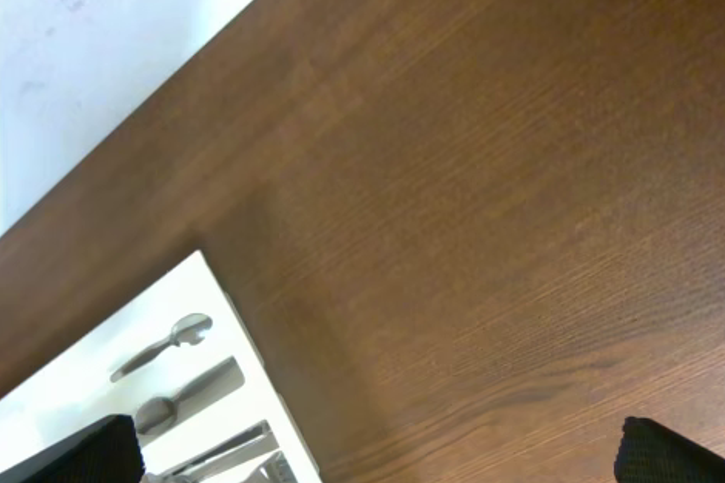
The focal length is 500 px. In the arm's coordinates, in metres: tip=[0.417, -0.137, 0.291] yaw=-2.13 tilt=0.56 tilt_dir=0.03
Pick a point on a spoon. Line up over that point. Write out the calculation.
Spoon: at (187, 334)
Where the gripper would land: (504, 315)
Error right in the picture ≈ -0.287 m
Error up in the picture ≈ -0.028 m
Picture right, in the arm's axes = (cos(yaw), sin(yaw)) = (cos(-2.13), sin(-2.13)) = (-0.531, -0.848)
Picture up, in the arm's axes = (-sin(yaw), cos(yaw)) = (0.848, -0.531)
Move = error right * picture right + error up * picture up = -0.287 * (-0.531, -0.848) + (-0.028) * (0.848, -0.531) = (0.129, 0.258) m
New position = tip + move = (0.417, -0.137) + (0.129, 0.258) = (0.546, 0.121) m
Distance to move = sqrt(0.129^2 + 0.258^2) = 0.288 m
Already lined up (within 0.02 m)? 0.288 >= 0.02, so no
